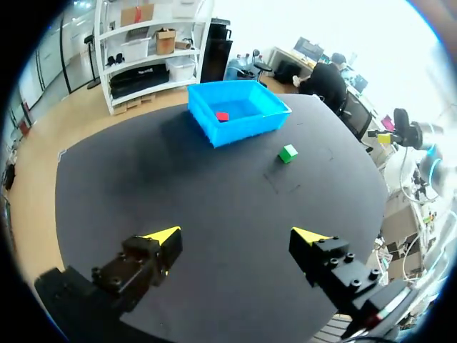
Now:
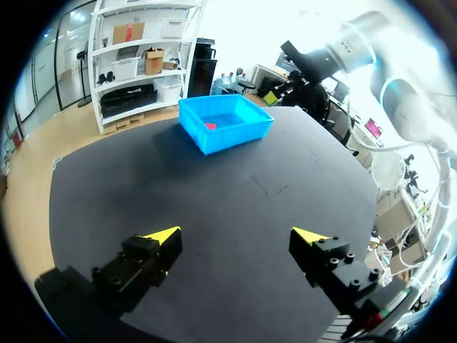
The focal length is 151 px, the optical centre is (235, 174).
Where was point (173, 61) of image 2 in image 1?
[186, 41]
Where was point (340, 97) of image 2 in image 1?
[359, 89]
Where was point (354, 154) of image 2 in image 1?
[368, 150]
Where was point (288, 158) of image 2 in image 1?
[302, 154]
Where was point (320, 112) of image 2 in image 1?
[337, 101]
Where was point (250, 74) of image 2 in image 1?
[267, 57]
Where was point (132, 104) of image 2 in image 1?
[143, 84]
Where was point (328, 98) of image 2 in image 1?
[347, 88]
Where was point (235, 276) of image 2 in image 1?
[236, 277]
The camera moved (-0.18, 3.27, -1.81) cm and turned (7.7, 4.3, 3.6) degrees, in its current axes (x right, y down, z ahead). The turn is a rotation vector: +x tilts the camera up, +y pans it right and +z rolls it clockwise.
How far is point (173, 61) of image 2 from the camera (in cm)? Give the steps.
In image 1: (186, 41)
Lens distortion: too large to triangulate
Depth ≈ 128.8 cm
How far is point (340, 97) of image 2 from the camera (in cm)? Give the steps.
In image 1: (359, 89)
Lens distortion: too large to triangulate
Depth ≈ 186.7 cm
